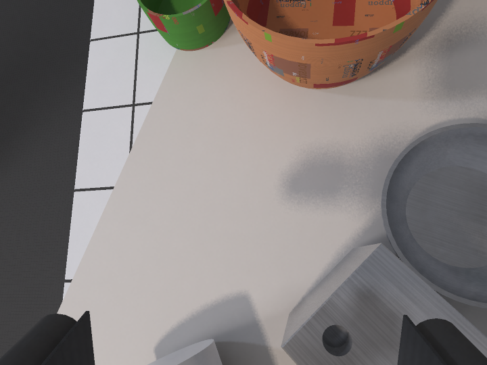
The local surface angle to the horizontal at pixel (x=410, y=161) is 52°.
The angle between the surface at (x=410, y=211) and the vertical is 90°.
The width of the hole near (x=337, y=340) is 0.4 inches.
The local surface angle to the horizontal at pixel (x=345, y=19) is 0°.
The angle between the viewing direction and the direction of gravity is 17°.
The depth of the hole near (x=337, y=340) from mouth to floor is 0.4 inches.
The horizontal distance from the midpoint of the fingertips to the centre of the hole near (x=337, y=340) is 1.0 inches.
